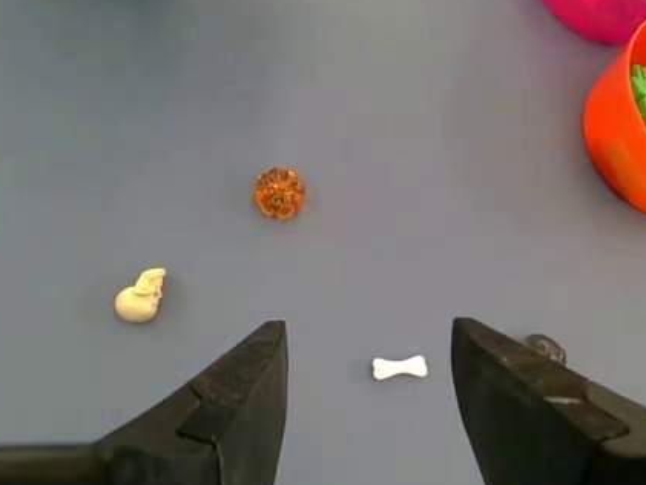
Horizontally in the photo, is the path from the orange pumpkin near x=278, y=191 to the white bone near x=399, y=367 to the right or to the left?
A) right B) left
Answer: A
What is the camera-frame offset (left/right, up/down, forward/back) of the orange pumpkin near x=278, y=191 relative to the orange bowl near x=622, y=137?
A) right by 17.6 cm, down by 3.3 cm, back by 2.9 cm B) left by 17.6 cm, up by 3.3 cm, back by 2.9 cm C) left by 17.6 cm, down by 3.3 cm, back by 2.9 cm D) right by 17.6 cm, up by 3.3 cm, back by 2.9 cm
Answer: C
Would the fingertips end up short of the white bone near x=399, y=367 if the gripper moved forward exactly 4 cm?
A) Yes B) No
Answer: A
Determine whether the white bone near x=399, y=367 is down or up from the orange pumpkin near x=278, y=191 in the image.
A) down B) up
Answer: A
